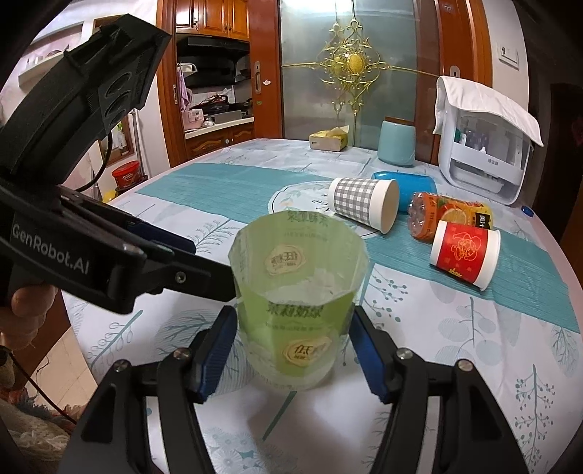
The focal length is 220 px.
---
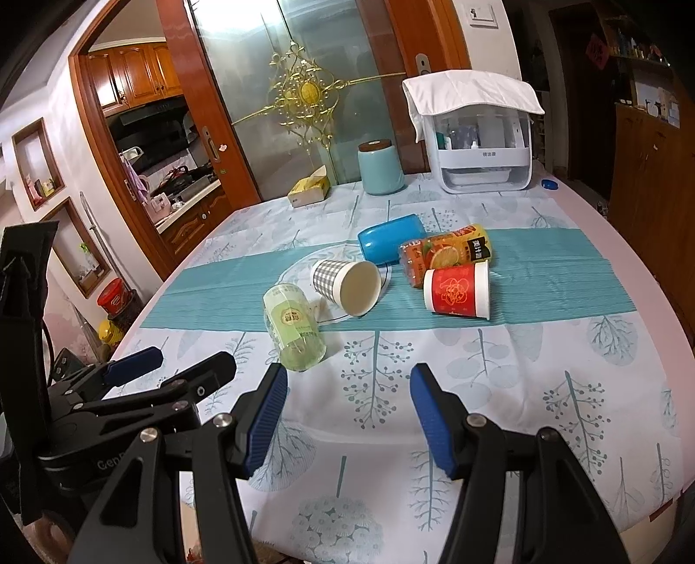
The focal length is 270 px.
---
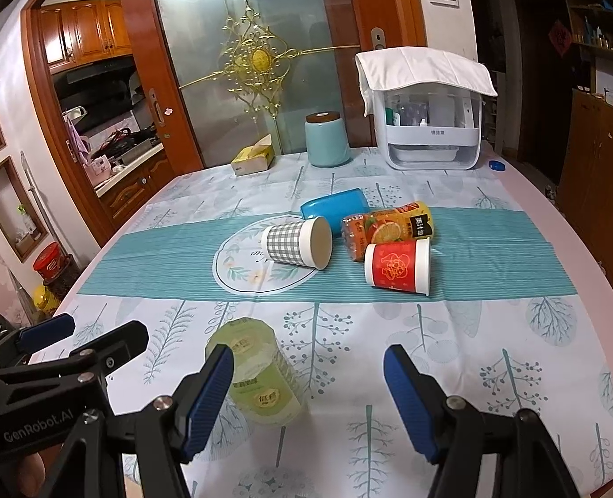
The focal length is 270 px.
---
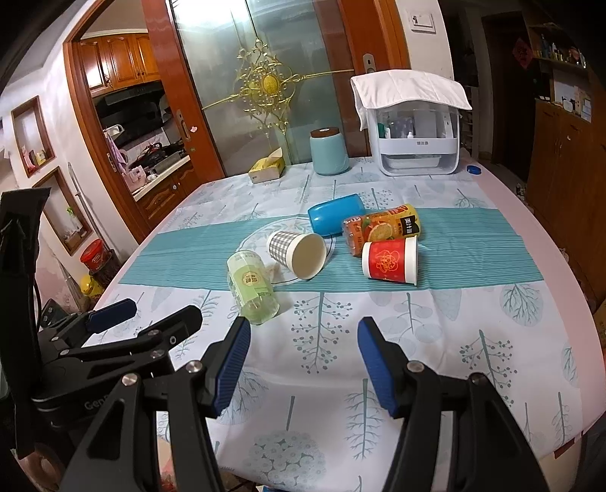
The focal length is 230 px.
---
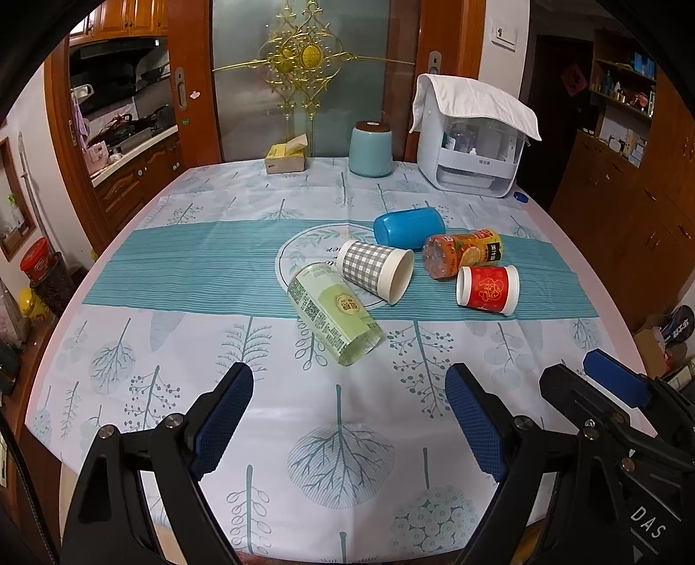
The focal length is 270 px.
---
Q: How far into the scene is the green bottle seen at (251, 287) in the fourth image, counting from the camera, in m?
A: About 0.305 meters from the camera.
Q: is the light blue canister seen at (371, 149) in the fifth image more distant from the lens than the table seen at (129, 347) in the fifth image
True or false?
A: true
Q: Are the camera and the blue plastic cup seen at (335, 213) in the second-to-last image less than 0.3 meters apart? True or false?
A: false
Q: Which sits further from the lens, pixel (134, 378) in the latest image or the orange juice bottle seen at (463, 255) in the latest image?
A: The more distant is the orange juice bottle seen at (463, 255) in the latest image.
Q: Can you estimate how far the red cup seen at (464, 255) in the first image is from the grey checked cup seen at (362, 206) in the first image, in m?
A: Somewhere around 0.137 meters.
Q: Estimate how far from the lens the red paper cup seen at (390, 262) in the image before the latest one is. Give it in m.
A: Estimated at 0.295 meters.
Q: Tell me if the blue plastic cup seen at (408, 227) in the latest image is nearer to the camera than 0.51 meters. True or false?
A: true
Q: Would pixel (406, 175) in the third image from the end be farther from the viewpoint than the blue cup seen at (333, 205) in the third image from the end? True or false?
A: true
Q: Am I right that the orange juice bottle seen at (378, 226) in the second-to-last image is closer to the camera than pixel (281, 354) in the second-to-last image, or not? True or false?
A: false
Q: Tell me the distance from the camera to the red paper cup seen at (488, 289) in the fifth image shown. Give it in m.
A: 0.309 meters from the camera.
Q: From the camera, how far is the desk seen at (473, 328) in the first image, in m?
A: That's 0.156 meters.
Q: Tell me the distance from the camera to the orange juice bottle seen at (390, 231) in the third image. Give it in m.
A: That's 0.353 meters.
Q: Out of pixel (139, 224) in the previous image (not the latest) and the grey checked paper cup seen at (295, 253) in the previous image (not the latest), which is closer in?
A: The closer one is the grey checked paper cup seen at (295, 253) in the previous image (not the latest).
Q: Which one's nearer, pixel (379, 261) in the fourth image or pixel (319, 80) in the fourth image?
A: Should be pixel (379, 261) in the fourth image.
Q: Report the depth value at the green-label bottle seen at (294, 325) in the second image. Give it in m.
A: It's about 0.293 meters away.
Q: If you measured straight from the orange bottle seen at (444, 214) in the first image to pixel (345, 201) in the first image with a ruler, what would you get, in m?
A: The distance is about 0.134 meters.
